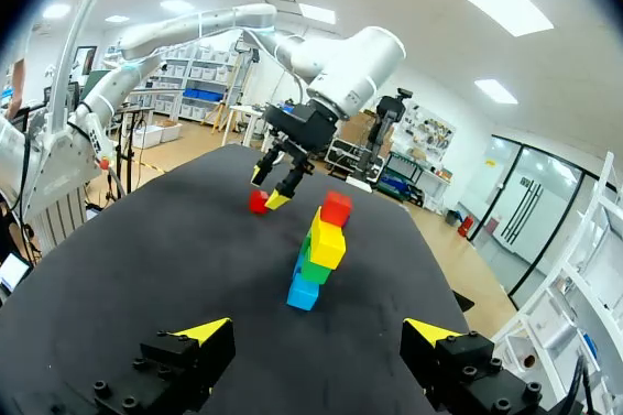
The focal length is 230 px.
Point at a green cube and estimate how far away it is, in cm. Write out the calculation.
Pixel: (315, 273)
Endpoints: (304, 260), (325, 281)
Size in the image = √((325 - 304)² + (281 - 260)²) = 30 px
Physical size ≈ 3.5 cm
Distance = focal length · physical size / size in the image = 230 · 3.5 / 30 = 26.8 cm
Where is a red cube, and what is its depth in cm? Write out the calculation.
Pixel: (337, 204)
Endpoints: (331, 222), (341, 194)
Size in the image = √((341 - 331)² + (222 - 194)²) = 30 px
Physical size ≈ 3.8 cm
Distance = focal length · physical size / size in the image = 230 · 3.8 / 30 = 29.1 cm
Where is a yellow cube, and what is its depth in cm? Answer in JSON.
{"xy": [327, 251], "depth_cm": 25.0}
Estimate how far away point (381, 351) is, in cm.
26.1
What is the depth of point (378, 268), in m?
0.422
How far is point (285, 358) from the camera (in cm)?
21.1
